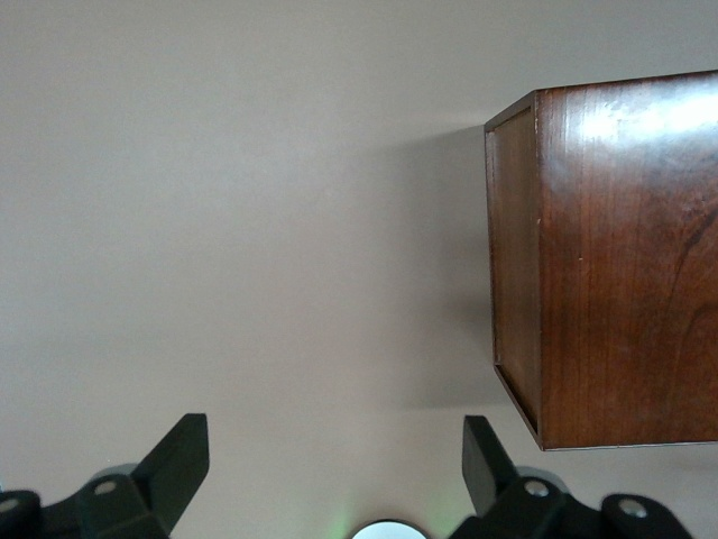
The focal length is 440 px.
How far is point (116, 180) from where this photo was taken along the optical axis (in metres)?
0.621

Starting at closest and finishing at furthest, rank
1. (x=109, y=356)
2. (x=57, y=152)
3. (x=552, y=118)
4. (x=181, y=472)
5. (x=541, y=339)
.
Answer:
1. (x=181, y=472)
2. (x=552, y=118)
3. (x=541, y=339)
4. (x=57, y=152)
5. (x=109, y=356)

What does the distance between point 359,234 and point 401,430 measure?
1.007ft

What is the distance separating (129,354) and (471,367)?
0.523m

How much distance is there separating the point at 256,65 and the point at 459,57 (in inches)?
10.59

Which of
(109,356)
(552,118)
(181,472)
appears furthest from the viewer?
(109,356)

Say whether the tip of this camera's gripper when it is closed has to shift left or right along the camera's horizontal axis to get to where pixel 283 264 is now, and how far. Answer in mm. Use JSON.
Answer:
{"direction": "left", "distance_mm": 104}

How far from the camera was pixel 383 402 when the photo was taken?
659 mm

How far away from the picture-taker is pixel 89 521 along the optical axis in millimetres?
102

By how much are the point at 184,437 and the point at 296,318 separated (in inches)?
19.97

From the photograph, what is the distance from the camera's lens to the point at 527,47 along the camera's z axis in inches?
21.81

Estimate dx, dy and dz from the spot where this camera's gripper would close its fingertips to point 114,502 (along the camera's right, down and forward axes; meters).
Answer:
(-0.049, -0.007, -0.061)

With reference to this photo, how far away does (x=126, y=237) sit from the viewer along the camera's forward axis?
0.635 meters

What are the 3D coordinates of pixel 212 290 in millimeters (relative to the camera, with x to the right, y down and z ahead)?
(-222, 23, 642)

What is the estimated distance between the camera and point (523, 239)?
44.2cm

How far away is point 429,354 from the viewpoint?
2.098ft

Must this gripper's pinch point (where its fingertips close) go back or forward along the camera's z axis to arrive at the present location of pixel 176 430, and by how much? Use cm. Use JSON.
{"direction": "back", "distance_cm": 2.0}

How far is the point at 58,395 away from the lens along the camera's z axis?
69.1cm

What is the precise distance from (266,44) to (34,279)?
1.618ft

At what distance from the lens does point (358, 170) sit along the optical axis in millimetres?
597

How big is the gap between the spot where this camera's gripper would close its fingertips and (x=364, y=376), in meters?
0.497

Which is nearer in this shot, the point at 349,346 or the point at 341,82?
the point at 341,82

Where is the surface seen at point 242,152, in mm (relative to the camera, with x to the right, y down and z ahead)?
(-166, -170, 603)

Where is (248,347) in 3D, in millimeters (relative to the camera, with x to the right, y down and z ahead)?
(-172, 110, 656)

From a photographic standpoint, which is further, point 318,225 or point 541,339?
point 318,225

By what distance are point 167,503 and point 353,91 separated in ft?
1.806
